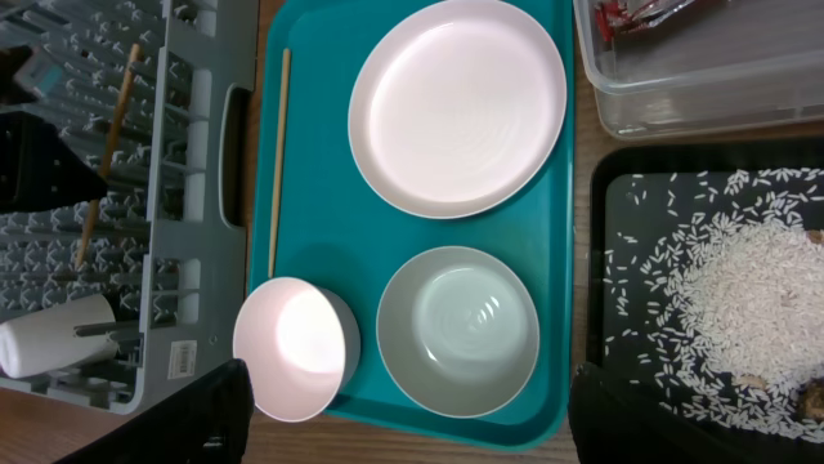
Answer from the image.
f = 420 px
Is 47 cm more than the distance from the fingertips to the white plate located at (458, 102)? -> yes
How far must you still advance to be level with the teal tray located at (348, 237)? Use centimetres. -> 28.5 cm
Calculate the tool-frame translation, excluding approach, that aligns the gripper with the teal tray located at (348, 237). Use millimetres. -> 58 mm left and 100 mm down
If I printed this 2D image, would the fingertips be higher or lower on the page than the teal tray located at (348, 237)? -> lower
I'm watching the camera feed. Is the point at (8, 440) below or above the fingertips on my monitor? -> below
